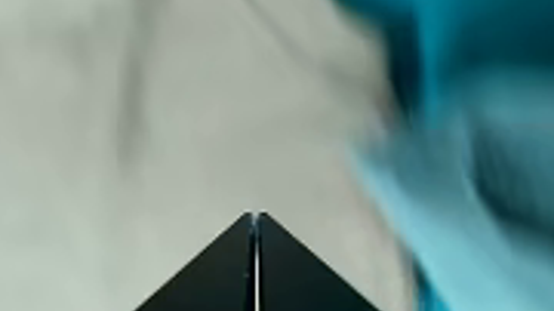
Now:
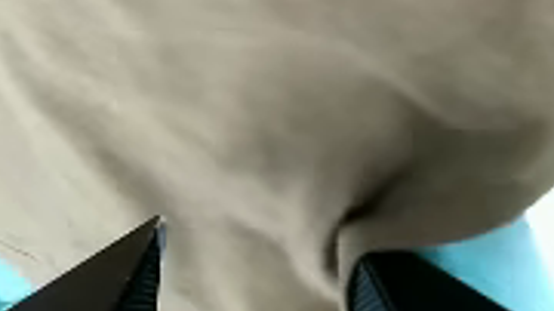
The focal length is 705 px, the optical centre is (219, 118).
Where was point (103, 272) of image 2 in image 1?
on the gripper
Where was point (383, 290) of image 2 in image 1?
on the gripper
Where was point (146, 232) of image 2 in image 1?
on the gripper
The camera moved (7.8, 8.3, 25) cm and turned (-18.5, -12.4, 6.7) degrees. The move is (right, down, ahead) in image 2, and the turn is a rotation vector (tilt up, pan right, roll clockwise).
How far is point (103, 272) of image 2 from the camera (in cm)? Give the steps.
Match in image 1: it moves with the camera, so can't triangulate
Depth by eye ≈ 13.0 cm
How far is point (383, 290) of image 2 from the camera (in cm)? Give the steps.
Match in image 1: it moves with the camera, so can't triangulate
Depth by eye ≈ 12.7 cm
